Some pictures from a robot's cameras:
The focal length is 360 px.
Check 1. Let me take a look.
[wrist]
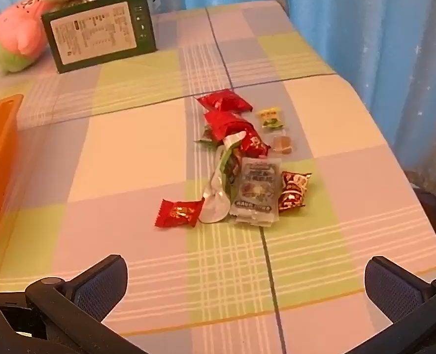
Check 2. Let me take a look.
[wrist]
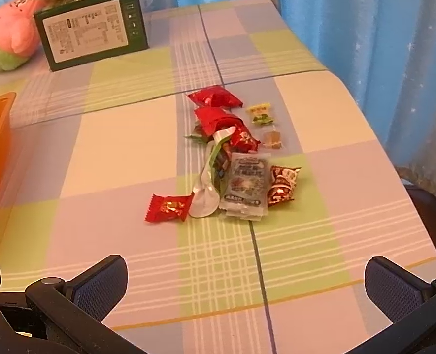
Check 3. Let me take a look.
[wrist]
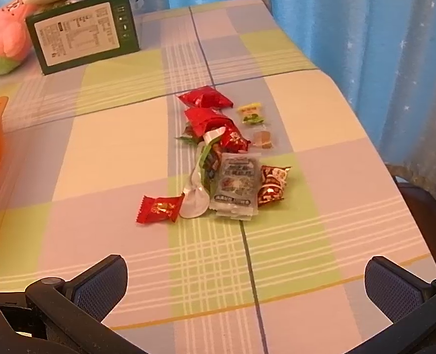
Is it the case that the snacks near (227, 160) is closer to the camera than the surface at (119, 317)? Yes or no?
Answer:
no
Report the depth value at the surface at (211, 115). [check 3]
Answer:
About 437 millimeters.
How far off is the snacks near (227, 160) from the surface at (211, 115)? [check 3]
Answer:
About 69 millimeters.
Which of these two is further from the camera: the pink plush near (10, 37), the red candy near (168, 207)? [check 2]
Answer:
That's the pink plush.
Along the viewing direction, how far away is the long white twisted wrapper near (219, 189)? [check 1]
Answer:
It's roughly 366 millimeters from the lens.
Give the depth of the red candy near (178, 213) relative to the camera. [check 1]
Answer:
Its depth is about 363 millimeters.
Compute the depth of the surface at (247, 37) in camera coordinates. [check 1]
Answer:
It's roughly 666 millimeters from the lens.
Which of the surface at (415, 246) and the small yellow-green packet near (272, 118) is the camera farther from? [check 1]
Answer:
The small yellow-green packet near (272, 118) is the more distant one.
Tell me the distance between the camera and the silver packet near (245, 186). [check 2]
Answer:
366 millimeters.
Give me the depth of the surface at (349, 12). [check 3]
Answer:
I'd say 836 millimeters.
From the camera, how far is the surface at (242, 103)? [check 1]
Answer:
It's about 489 millimeters away.
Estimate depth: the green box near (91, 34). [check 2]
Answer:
It's 624 millimeters away.
